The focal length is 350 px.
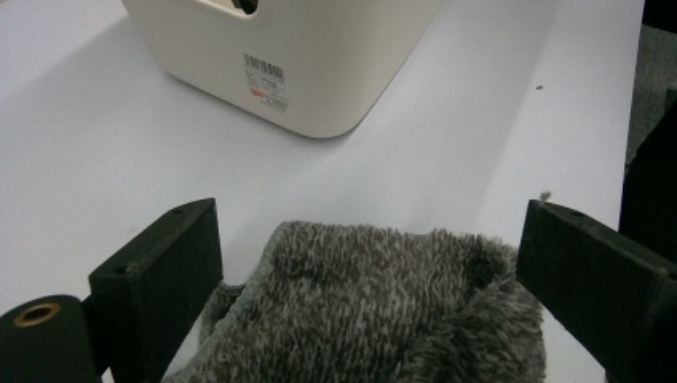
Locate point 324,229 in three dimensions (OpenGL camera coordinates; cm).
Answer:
(-0.7, -1.7, -16.1)

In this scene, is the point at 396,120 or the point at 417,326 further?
the point at 396,120

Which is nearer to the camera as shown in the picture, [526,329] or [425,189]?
[526,329]

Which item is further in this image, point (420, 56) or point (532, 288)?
point (420, 56)

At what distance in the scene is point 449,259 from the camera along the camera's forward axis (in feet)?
0.489

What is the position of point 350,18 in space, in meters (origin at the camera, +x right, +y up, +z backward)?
(0.005, 0.077, -0.153)

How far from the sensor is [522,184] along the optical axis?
0.225 m

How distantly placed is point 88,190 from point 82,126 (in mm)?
55

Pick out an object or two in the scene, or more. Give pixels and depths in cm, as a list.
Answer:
- cloth [376,311]: 12.2 cm

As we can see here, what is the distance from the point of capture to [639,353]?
0.219 ft

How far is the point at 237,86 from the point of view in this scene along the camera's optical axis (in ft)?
0.715

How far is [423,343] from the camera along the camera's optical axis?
0.108 metres

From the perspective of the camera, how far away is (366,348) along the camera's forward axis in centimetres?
11.7

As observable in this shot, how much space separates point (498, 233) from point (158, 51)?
0.250 meters

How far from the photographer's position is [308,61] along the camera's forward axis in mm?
171

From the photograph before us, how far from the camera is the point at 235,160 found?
0.228 m

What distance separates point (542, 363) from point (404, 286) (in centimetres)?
4.9

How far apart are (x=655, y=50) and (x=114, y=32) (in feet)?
5.873
